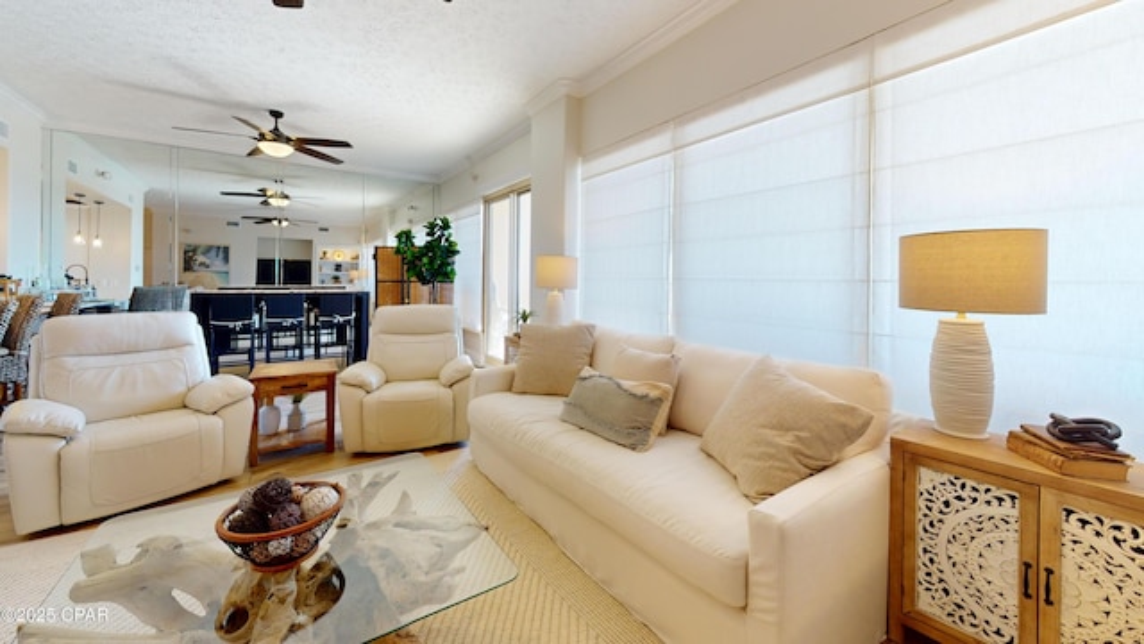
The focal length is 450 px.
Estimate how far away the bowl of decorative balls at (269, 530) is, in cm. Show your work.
Endpoints: (215, 522), (334, 521)
Actual size ≈ 32.8 cm
Size in pixels = √((334 - 215)² + (522 - 521)²) = 119 px
Depth = focal length · actual size / size in pixels = 450 · 32.8 / 119 = 124.0 cm
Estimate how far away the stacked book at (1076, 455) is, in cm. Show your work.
Endpoints: (1006, 436), (1128, 475)
Actual size ≈ 33.4 cm
Size in pixels = √((1128 - 1006)² + (475 - 436)²) = 128 px
Depth = focal length · actual size / size in pixels = 450 · 33.4 / 128 = 117.4 cm
